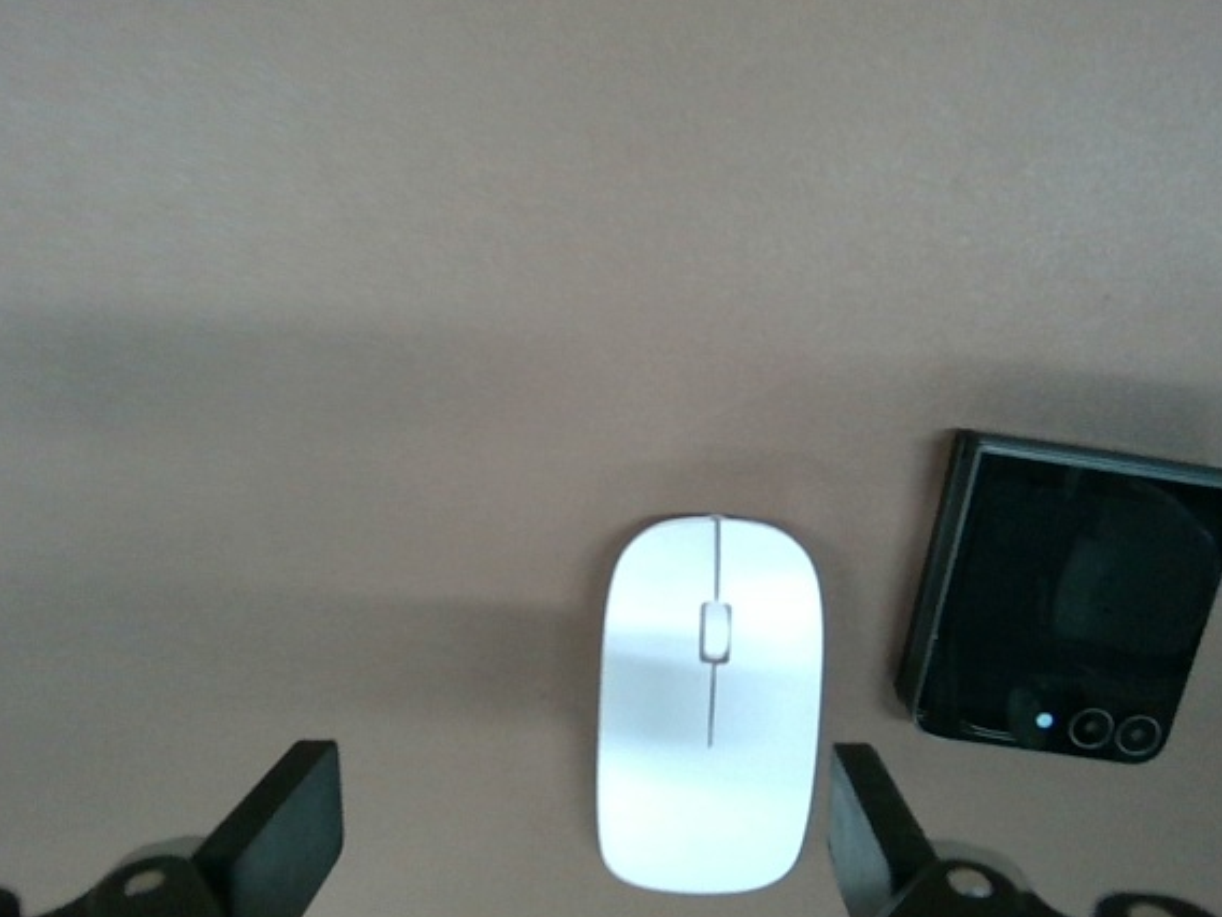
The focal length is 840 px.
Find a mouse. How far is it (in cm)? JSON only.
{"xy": [708, 702], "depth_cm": 20.8}
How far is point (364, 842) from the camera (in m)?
0.246
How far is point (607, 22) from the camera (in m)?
0.200
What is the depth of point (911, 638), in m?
0.227
